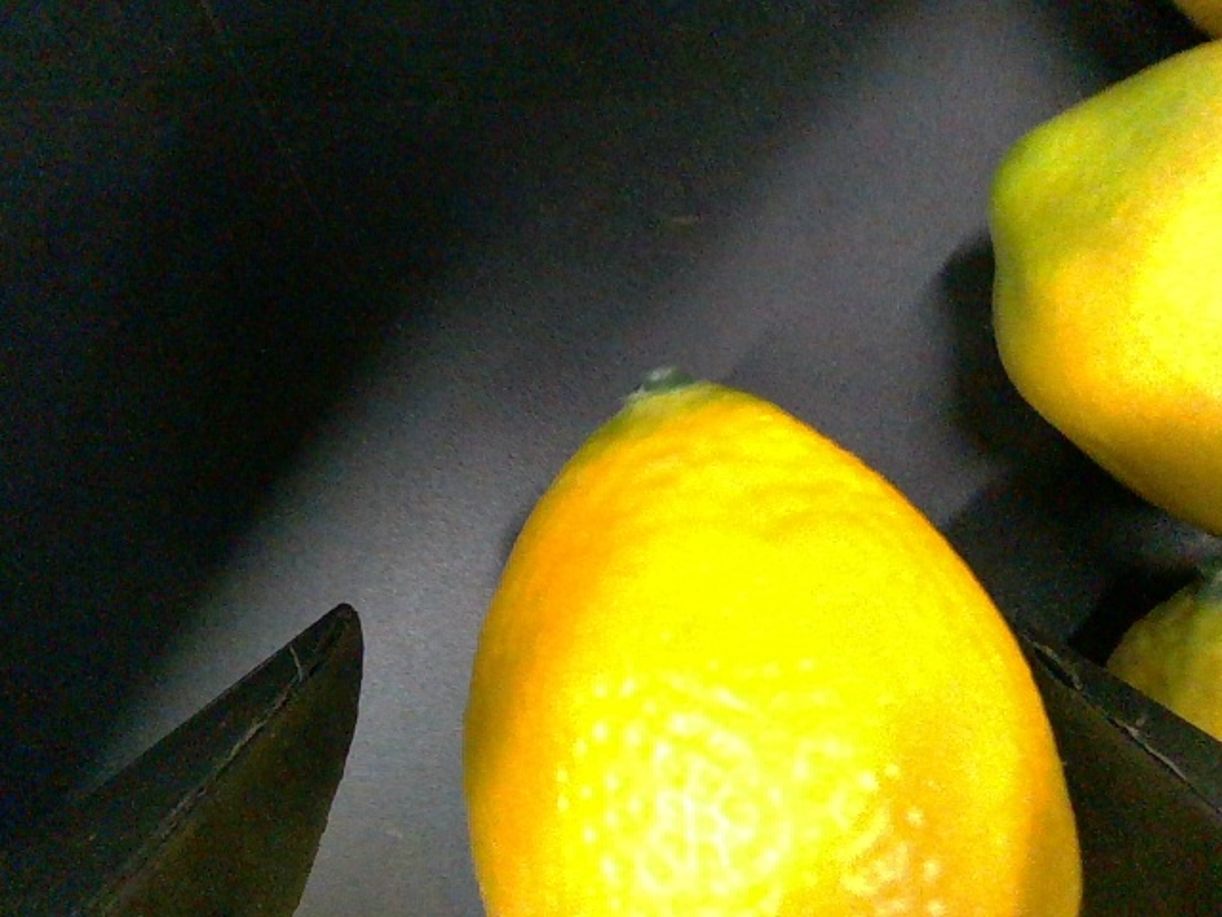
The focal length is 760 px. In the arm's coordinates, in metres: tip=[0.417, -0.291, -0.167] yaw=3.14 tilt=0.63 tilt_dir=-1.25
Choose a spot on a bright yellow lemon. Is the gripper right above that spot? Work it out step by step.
Bright yellow lemon: pixel (745, 648)
Going straight down, the gripper lands at: (671, 638)
Gap right in the picture ≈ 0.012 m
Gap up in the picture ≈ 0.005 m
Picture right, in the arm's axes = (cos(yaw), sin(yaw)) = (cos(3.14), sin(3.14)) = (-1.000, 0.002)
Picture up, in the arm's axes = (-sin(yaw), cos(yaw)) = (-0.002, -1.000)
Move = gap right × picture right + gap up × picture up = 0.012 × (-1.000, 0.002) + 0.005 × (-0.002, -1.000) = (-0.012, -0.005) m
New position = tip + move = (0.417, -0.291) + (-0.012, -0.005) = (0.405, -0.296) m
Distance to move = √((-0.012)² + (-0.005)²) = 0.013 m
Lined up (within 0.02 m)? 0.013 < 0.02, so yes
